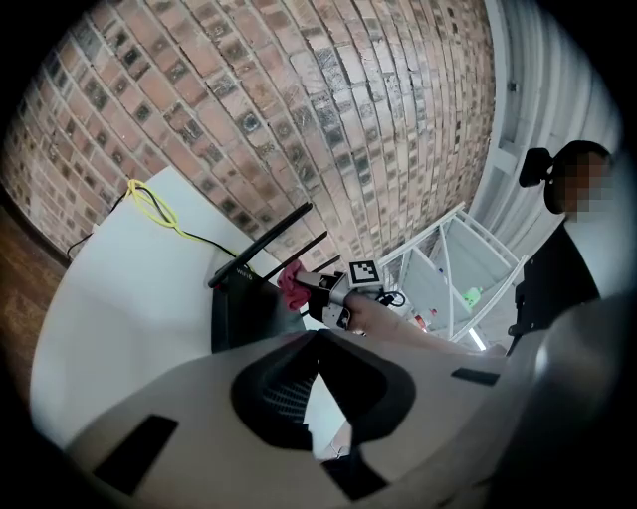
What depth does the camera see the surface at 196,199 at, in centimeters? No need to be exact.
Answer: 31 cm
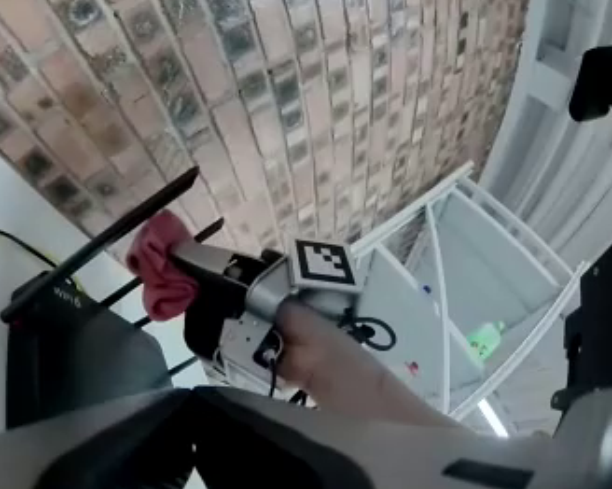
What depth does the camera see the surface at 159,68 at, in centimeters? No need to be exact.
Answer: 33 cm
